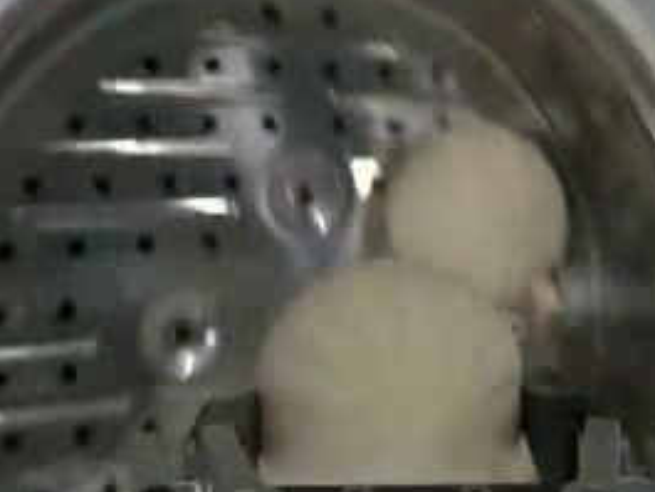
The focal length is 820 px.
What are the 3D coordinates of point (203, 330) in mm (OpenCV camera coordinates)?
(-48, 33, 325)

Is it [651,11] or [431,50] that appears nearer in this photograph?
[431,50]

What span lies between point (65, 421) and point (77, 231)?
0.233 feet

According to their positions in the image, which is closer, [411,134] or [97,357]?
[97,357]

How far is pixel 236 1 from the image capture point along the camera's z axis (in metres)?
0.323

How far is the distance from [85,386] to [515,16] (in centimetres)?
22.0

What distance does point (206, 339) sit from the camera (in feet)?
1.068

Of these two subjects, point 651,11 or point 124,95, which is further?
point 651,11

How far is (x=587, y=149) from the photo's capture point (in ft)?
1.132

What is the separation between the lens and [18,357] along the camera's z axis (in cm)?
30.2

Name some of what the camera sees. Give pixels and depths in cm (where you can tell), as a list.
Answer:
- steamed baozi (391,372)
- basket floor (95,250): 31.1 cm

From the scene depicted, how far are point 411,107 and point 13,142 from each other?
16.1 cm

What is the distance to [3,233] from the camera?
300 millimetres

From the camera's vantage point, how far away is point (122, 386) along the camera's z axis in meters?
0.315

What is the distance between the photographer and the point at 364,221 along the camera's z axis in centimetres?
34.4

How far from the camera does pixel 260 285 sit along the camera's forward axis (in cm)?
33.2

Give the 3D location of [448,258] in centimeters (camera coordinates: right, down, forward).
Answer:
(4.8, 0.5, 31.7)

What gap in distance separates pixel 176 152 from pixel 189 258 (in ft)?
0.137
